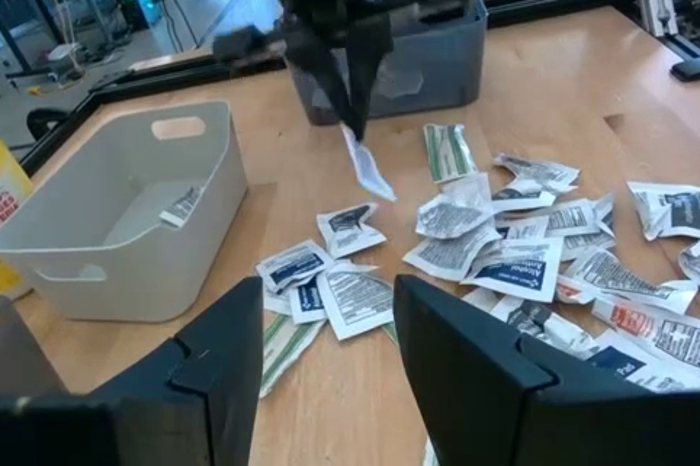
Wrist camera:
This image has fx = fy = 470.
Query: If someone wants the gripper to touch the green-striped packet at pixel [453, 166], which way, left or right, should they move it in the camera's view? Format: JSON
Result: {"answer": "right"}
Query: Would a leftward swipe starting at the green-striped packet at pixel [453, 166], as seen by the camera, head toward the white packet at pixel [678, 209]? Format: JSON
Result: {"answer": "no"}
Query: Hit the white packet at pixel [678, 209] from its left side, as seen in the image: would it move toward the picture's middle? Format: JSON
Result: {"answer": "no"}
